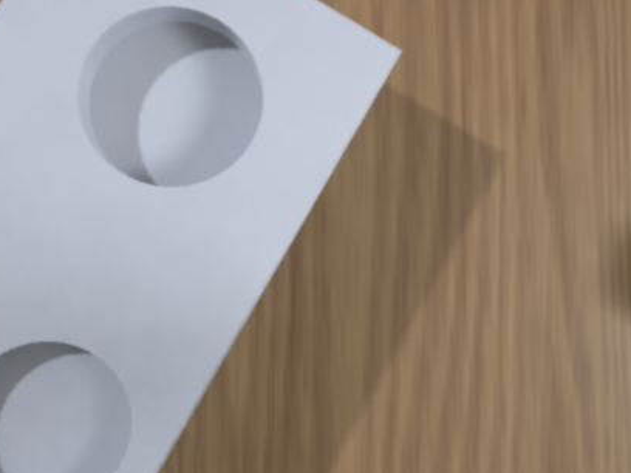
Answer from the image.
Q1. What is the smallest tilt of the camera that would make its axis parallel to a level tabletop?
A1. Approximately 87°.

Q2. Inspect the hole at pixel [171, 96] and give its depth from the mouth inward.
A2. Approximately 1 centimetre.

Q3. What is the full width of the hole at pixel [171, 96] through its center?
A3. Approximately 3 centimetres.

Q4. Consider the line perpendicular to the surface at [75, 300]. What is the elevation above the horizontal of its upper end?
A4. Approximately 90°.

